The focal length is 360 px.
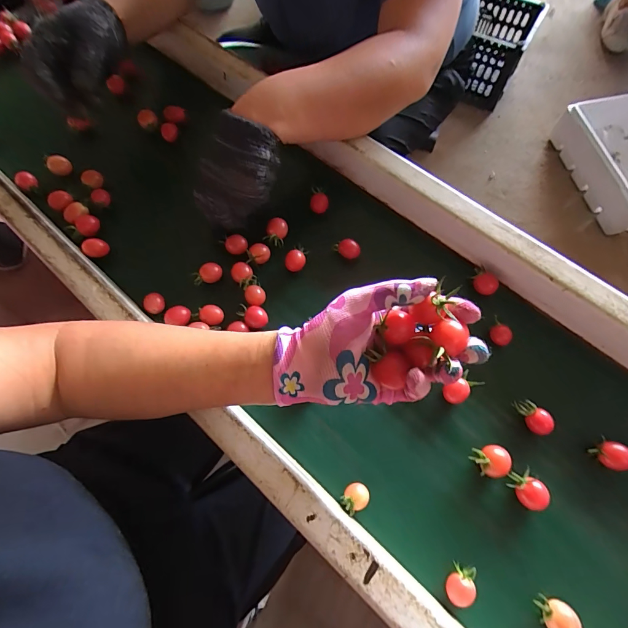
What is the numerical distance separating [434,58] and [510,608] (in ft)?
1.89

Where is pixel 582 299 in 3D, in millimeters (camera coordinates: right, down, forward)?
(270, -14, 363)

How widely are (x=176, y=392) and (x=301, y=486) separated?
5.24 inches

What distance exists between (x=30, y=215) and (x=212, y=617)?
20.68 inches

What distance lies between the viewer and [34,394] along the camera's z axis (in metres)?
0.28

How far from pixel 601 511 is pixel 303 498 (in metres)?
0.29

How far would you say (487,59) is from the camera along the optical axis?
1.15 m

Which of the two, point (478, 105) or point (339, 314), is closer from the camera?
point (339, 314)

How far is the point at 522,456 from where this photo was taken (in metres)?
0.36

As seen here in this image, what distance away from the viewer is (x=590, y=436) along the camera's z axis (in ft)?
1.21

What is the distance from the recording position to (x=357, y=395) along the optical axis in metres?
0.28

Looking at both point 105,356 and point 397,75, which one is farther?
point 397,75

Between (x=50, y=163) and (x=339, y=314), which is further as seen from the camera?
(x=50, y=163)

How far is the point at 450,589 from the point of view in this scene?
31.6cm

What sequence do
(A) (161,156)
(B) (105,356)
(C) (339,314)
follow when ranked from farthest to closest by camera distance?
1. (A) (161,156)
2. (B) (105,356)
3. (C) (339,314)

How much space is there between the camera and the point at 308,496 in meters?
0.31

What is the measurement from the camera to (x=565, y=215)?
1080 millimetres

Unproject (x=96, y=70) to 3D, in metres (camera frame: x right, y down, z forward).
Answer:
(-0.259, -0.290, 0.432)

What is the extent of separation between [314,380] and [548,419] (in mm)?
251

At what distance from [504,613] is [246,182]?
1.557 feet

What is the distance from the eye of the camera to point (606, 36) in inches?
53.33

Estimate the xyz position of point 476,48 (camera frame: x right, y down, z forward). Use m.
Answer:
(0.505, -0.823, 1.125)

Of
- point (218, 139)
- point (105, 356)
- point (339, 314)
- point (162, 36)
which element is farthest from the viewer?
point (162, 36)
